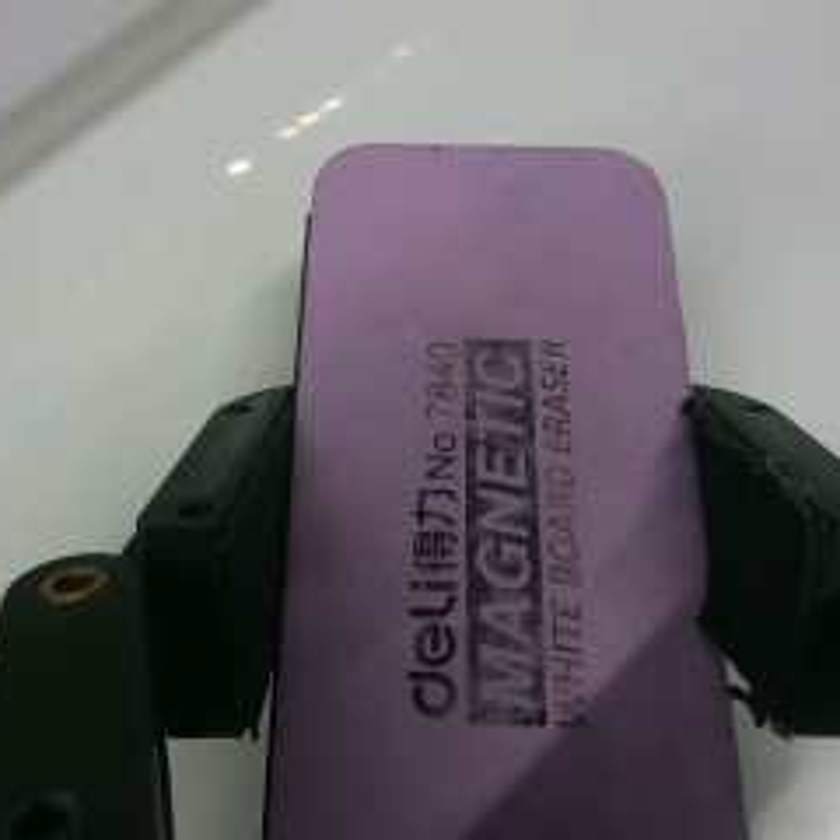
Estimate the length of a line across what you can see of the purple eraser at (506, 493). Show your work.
True size ≈ 4.5 cm
Edges: (295, 493), (698, 493)
Apparent size = 698 - 295 = 403 px
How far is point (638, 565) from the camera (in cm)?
8.1
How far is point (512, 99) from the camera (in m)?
0.15
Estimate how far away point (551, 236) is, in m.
0.10
